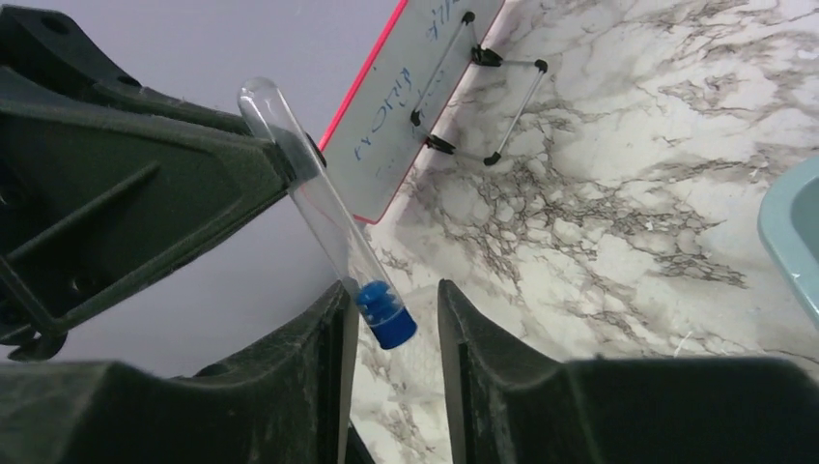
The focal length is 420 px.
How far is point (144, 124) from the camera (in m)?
0.11
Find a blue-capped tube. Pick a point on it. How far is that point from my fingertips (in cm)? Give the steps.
Where the fingertips would meet: pixel (397, 287), depth ≈ 14.9 cm
Blue-capped tube: pixel (268, 116), depth ≈ 11.0 cm
Forward = object depth - fingertip depth = 11.0 - 14.9 = -3.9 cm
Right of the fingertips ≈ -3.2 cm
Down from the fingertips ≈ -5.0 cm
Total distance = √(forward² + right² + down²) = √((-3.9)² + (-3.2)² + (-5.0)²) = 7.1 cm
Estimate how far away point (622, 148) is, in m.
0.43
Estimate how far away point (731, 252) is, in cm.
32.9
